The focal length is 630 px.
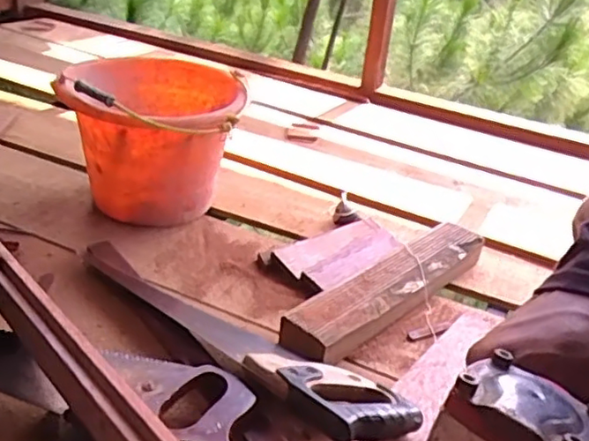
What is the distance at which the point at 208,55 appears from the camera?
1.756m

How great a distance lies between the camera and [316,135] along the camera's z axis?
1.325 metres

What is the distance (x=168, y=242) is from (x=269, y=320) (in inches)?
8.76

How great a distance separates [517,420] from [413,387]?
47.8cm

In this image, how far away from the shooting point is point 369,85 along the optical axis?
5.424 feet

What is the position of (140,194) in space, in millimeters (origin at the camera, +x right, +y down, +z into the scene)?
(-220, -37, 899)

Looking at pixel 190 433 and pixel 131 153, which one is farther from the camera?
pixel 131 153

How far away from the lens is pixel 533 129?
152.5 cm

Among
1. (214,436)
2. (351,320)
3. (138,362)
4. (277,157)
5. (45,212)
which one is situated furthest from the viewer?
(277,157)

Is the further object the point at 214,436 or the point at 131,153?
the point at 131,153

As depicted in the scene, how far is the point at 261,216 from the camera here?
101.5 cm

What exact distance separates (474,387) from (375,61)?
1491 mm

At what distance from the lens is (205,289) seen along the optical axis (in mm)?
822

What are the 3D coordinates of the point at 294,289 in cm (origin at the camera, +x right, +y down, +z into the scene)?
(-0.1, 9.2, 83.1)

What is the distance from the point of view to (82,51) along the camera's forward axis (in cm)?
177.1

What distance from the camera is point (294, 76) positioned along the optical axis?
1.700 meters

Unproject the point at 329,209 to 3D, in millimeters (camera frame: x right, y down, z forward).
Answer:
(59, -19, 1060)

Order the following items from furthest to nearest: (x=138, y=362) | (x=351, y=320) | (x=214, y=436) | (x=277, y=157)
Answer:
(x=277, y=157)
(x=351, y=320)
(x=138, y=362)
(x=214, y=436)

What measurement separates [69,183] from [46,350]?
0.526 metres

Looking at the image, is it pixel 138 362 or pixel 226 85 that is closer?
pixel 138 362

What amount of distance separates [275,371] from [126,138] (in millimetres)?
394

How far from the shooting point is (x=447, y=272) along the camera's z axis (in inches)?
34.82

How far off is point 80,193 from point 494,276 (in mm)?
646
